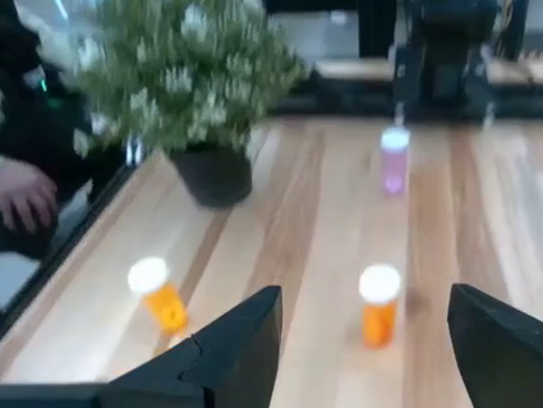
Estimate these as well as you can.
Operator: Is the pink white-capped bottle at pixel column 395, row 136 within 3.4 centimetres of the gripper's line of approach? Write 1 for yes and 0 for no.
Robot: 0
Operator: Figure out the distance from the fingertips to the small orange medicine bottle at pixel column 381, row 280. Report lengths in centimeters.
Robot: approx 16.2 centimetres
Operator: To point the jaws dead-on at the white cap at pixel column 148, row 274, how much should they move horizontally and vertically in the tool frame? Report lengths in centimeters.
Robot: The in-plane displacement from the gripper axis to the white cap at pixel column 148, row 274 amounts to 13.8 centimetres left and 7.4 centimetres down.
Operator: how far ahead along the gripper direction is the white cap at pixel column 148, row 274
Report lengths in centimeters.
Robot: It's 16.4 centimetres.
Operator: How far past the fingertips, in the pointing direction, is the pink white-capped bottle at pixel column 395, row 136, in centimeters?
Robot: The pink white-capped bottle at pixel column 395, row 136 is 30.6 centimetres ahead.
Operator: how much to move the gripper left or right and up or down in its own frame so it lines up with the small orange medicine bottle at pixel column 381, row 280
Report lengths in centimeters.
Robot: To center the small orange medicine bottle at pixel column 381, row 280 on the tool axis, the gripper moves 2.3 centimetres right and 6.9 centimetres down.
